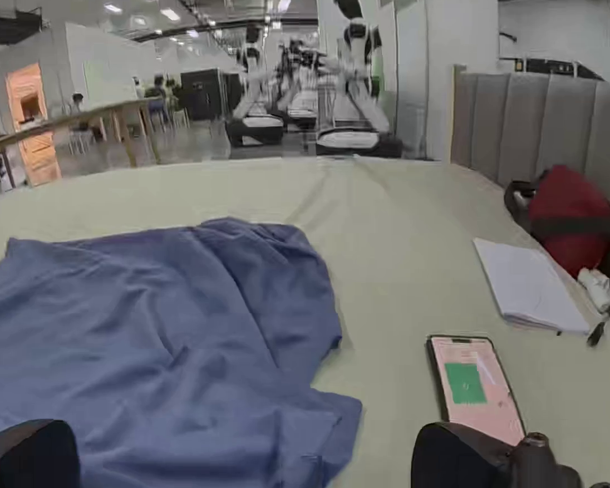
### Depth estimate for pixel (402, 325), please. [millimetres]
333 mm

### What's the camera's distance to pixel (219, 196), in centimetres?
71.0 cm

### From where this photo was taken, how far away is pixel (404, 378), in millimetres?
269 mm

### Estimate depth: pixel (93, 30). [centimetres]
527.6 cm

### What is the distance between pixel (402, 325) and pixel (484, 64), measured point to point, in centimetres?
275.1 cm

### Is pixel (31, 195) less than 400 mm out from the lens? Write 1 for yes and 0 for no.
0

